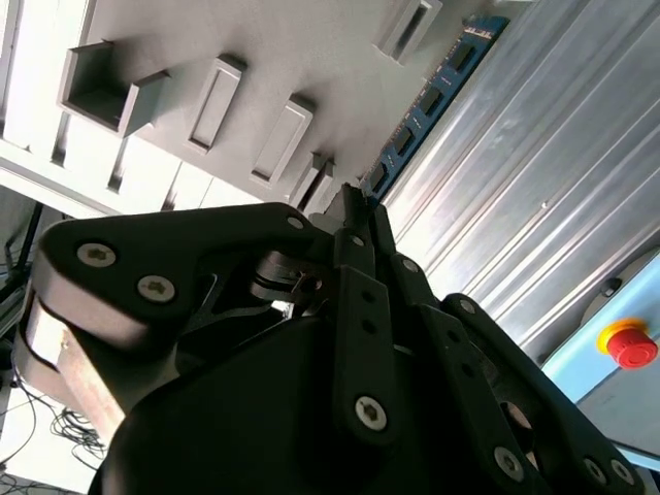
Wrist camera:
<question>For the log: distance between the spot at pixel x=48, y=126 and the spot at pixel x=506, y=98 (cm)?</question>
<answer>Looks like 30.0 centimetres.</answer>
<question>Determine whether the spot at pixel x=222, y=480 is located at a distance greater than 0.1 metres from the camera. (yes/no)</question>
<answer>No.</answer>
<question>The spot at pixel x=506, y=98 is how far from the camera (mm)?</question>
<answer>About 255 millimetres from the camera.</answer>
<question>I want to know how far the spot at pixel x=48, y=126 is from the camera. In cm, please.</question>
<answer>Depth: 27.0 centimetres.</answer>
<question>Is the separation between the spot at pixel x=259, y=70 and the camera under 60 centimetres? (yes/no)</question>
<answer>Yes.</answer>
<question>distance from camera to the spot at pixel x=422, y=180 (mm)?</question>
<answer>285 millimetres, roughly.</answer>
